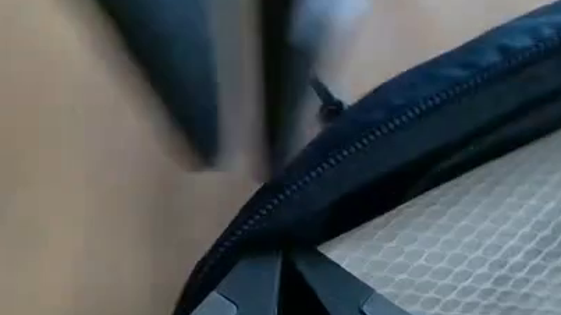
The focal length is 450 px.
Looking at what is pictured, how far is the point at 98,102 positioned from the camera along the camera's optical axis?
0.472 feet

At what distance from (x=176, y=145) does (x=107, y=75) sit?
1.31 inches

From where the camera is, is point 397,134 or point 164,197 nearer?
point 397,134

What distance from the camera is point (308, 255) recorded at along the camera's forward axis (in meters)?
0.09

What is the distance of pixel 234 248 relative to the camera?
9.3 cm

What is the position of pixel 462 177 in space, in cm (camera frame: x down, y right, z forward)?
(0.6, 4.8, 12.5)

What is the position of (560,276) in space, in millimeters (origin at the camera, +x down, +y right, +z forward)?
(33, 77, 131)

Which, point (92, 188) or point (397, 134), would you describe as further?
point (92, 188)

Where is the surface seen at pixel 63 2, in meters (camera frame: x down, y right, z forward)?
(-0.054, -0.075, 0.151)

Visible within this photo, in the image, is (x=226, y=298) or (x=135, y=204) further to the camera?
(x=135, y=204)

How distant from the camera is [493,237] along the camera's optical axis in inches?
4.94

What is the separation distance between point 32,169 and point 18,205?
12mm

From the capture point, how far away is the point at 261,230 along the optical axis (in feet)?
0.31

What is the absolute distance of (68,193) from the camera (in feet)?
0.44

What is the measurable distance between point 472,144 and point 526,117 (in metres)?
0.02

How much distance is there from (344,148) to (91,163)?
0.277 ft

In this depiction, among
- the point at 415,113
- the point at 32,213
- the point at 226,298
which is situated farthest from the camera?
the point at 32,213

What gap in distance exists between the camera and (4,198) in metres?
0.13

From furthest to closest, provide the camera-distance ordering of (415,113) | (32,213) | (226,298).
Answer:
1. (32,213)
2. (415,113)
3. (226,298)

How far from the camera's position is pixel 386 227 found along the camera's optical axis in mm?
115

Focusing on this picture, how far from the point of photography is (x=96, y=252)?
131mm

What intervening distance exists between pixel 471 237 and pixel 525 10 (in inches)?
4.16

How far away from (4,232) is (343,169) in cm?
10.3
